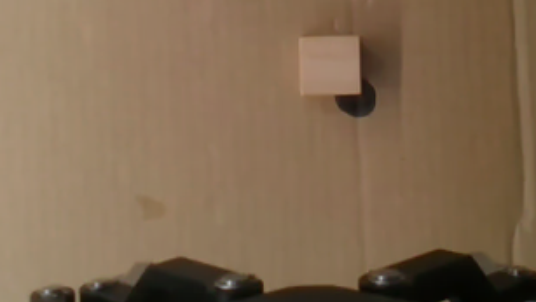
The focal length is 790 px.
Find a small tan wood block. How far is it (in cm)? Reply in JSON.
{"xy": [329, 51], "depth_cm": 38.8}
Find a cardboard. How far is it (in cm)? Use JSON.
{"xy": [42, 121], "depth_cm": 41.1}
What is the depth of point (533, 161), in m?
0.42
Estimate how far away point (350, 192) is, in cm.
41.4
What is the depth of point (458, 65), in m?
0.42
